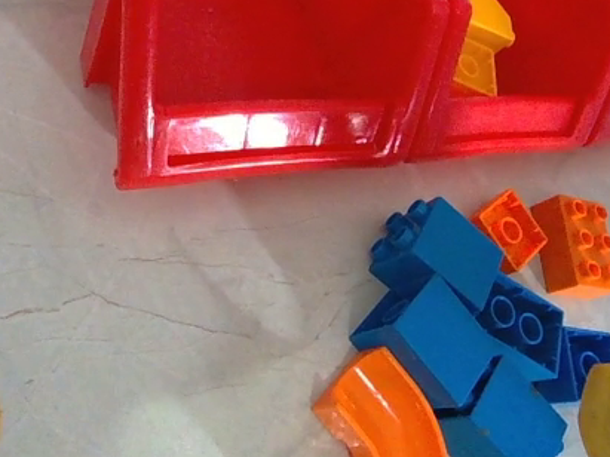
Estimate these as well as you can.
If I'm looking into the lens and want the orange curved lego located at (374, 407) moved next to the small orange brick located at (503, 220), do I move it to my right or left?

left

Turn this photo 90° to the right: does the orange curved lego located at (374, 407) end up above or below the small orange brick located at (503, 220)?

above

